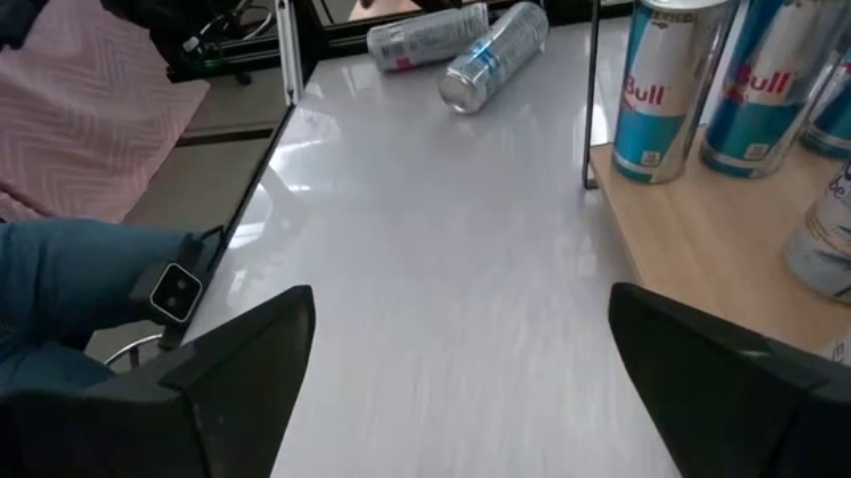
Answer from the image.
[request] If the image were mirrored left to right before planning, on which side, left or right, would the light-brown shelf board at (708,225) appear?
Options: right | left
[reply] left
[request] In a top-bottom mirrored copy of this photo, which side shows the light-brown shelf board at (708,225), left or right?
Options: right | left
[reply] right
